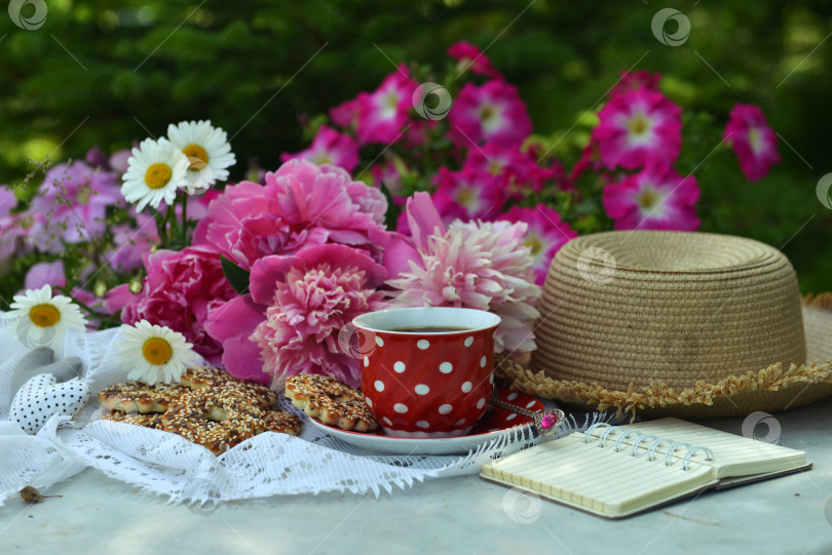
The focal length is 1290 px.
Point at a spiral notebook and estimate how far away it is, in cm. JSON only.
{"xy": [640, 465], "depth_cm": 74.2}
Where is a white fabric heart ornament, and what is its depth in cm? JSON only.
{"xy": [47, 400], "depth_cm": 81.8}
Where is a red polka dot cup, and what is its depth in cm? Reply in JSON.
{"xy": [427, 368], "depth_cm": 76.5}
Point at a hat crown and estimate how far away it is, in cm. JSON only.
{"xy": [668, 309], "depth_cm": 82.3}
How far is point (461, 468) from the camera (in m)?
0.75
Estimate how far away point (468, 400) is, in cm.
77.7
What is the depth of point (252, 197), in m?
0.89
